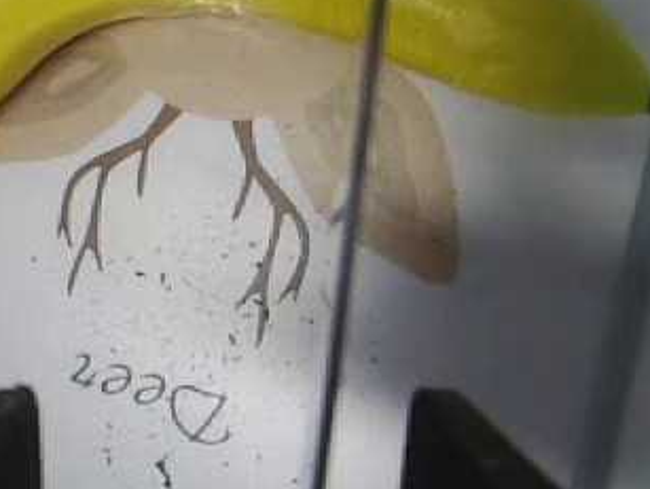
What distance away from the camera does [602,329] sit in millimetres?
255

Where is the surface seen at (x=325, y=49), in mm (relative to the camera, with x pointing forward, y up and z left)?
(260, 49, 0)

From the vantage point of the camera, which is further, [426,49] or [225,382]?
[225,382]

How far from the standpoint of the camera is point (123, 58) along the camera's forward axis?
266 millimetres

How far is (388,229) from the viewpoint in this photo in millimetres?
259

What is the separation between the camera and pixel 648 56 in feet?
0.810

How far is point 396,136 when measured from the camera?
25.7cm

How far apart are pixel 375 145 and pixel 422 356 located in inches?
2.09

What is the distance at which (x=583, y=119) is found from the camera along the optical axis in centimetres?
25.1

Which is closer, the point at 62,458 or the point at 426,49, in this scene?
the point at 426,49

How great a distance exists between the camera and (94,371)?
10.73 inches

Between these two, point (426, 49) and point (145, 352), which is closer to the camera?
point (426, 49)

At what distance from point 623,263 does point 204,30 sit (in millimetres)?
116

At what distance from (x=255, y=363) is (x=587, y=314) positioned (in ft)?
0.265

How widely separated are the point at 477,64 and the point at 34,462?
14.7cm

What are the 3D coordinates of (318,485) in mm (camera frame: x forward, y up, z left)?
(267, -61, 2)

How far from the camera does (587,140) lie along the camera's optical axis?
0.251m

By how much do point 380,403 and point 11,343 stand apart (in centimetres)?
9.9

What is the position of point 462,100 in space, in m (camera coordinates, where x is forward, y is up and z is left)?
(0.255, 0.035, -0.033)

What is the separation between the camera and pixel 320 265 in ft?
0.858
